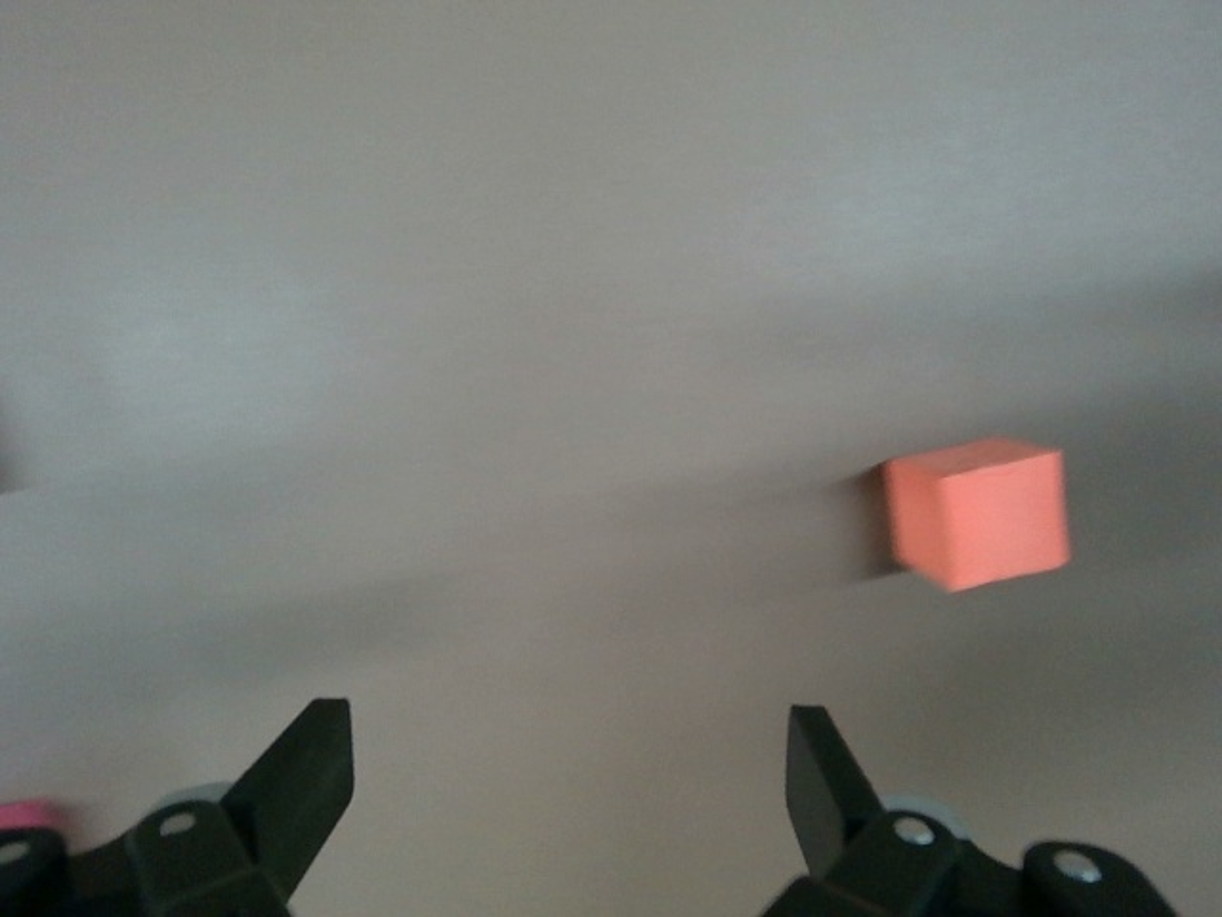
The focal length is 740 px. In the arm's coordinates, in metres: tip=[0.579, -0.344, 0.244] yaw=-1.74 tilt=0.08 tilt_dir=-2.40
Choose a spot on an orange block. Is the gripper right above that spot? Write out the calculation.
Orange block: pixel (976, 512)
Where the gripper would land: (568, 517)
Error right in the picture ≈ 0.203 m
Error up in the picture ≈ 0.006 m
Picture right, in the arm's axes = (cos(yaw), sin(yaw)) = (cos(-1.74), sin(-1.74)) = (-0.168, -0.986)
Picture up, in the arm's axes = (-sin(yaw), cos(yaw)) = (0.986, -0.168)
Move = error right · picture right + error up · picture up = 0.203 · (-0.168, -0.986) + 0.006 · (0.986, -0.168) = (-0.028, -0.201) m
New position = tip + move = (0.579, -0.344) + (-0.028, -0.201) = (0.551, -0.545) m
Length of the move = √((-0.028)² + (-0.201)²) = 0.203 m
Lined up (within 0.02 m)? 0.203 ≥ 0.02, so no
